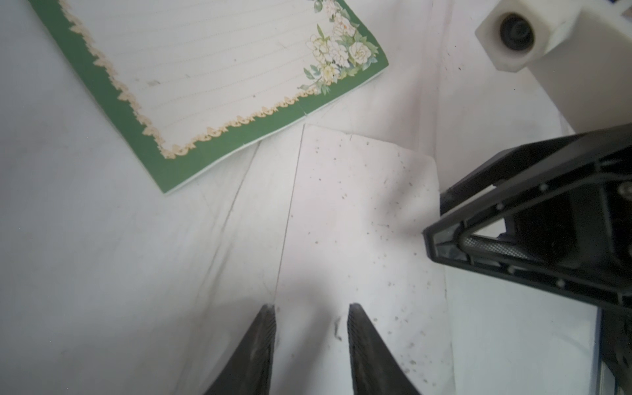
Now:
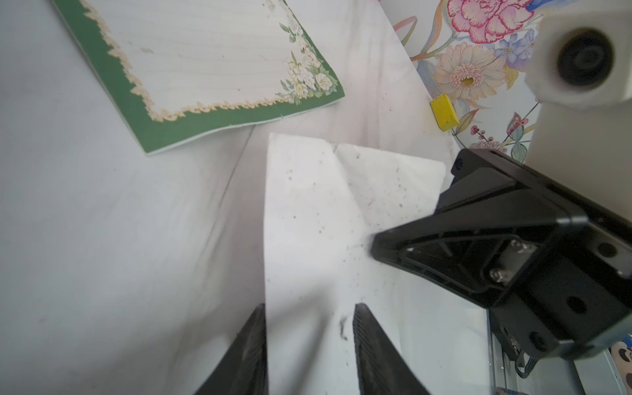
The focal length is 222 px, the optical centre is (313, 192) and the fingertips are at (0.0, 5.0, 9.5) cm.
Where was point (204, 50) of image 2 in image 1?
[215, 60]
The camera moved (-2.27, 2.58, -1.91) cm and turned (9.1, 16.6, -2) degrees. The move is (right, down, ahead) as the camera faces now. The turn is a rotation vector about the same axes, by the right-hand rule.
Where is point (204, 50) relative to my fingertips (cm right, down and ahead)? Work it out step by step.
In image 1: (215, 60)
Lens distortion: small
With the camera's turn undone = (215, 60) rotated by (-9.1, -16.6, 2) degrees = (143, 80)
Parallax in x = 143 - 204 = -61 px
Pixels from centre = 143 - 313 = -170 px
Depth = (focal length · move right - pixels from centre · move ahead) / parallax = (222 · (-2.27) - (-170) · (-1.91)) / (-61) = (-503.94 - 324.7) / (-61) = -828.64 / (-61) = 13.6 cm
Right of the camera ≈ -6.6 cm
Down from the camera ≈ -8.2 cm
From the fingertips = (right, down, depth) - fingertips = (-6.6, -8.2, 13.6) - (0.0, 5.0, 9.5) = (-6.6, -13.2, 4.1) cm
Between the fingers? no
